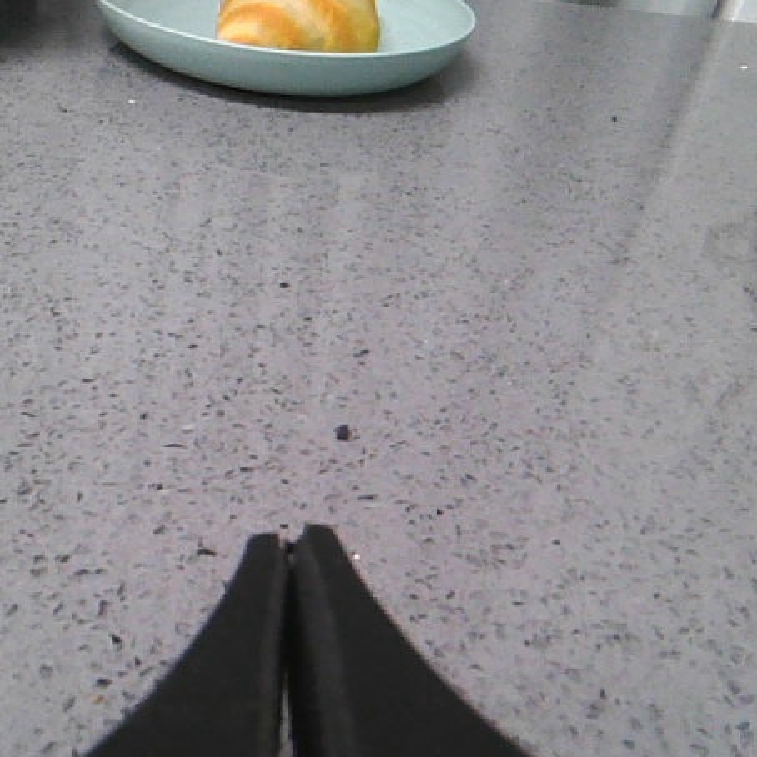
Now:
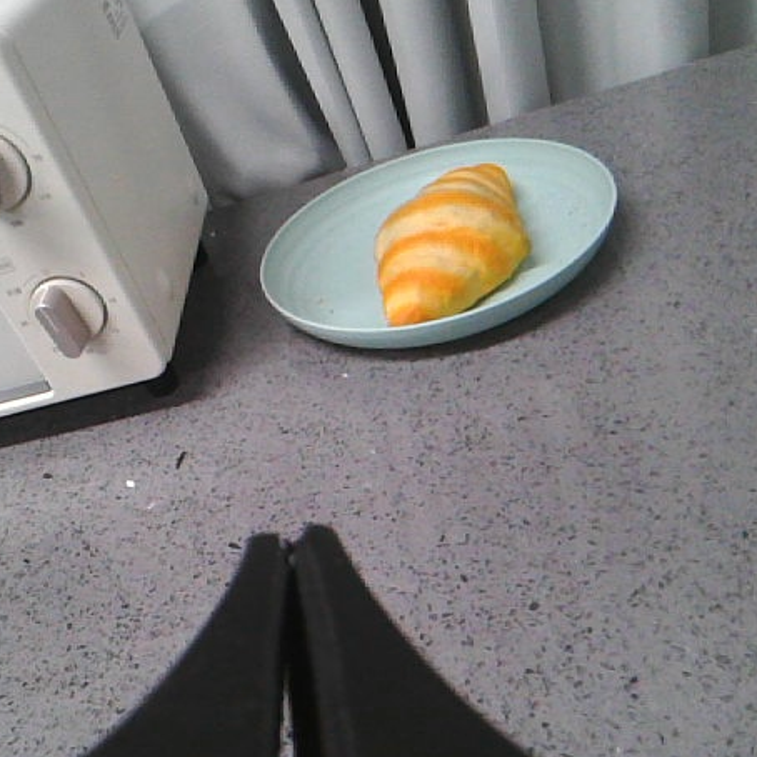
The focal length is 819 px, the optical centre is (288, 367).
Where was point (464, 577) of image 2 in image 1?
[219, 253]
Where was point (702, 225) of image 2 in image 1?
[537, 92]
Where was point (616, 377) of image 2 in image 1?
[424, 161]
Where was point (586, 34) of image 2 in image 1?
out of view
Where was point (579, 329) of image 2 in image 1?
[402, 124]
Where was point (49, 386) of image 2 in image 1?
out of view
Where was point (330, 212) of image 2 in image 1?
out of view
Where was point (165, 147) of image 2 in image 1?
out of view
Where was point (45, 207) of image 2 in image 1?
out of view
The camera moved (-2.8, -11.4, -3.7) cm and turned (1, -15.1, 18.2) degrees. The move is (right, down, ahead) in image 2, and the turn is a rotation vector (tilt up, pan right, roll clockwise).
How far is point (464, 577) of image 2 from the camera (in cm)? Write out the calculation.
Match in image 1: (219, 253)
Lens distortion: small
Corrected for the turn = (219, 253) rotated by (-1, 15.1, -18.2) degrees = (402, 260)
Disparity in y = 260 - 577 = -317 px
Pixels from centre = 260 - 367 = -107 px
Depth = (focal length × move down - pixels from centre × move ahead) / disparity = (819 × (-11.4) - (-107) × (-3.7)) / (-317) = (-9336.6 - 395.9) / (-317) = -9732.5 / (-317) = 30.7 cm
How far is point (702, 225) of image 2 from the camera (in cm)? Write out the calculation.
Match in image 1: (537, 92)
Lens distortion: small
Corrected for the turn = (537, 92) rotated by (-1, 15.1, -18.2) degrees = (680, -28)
Disparity in y = -28 - 225 = -253 px
Pixels from centre = -28 - 367 = -395 px
Depth = (focal length × move down - pixels from centre × move ahead) / disparity = (819 × (-11.4) - (-395) × (-3.7)) / (-253) = (-9336.6 - 1461.5) / (-253) = -10798.1 / (-253) = 42.7 cm
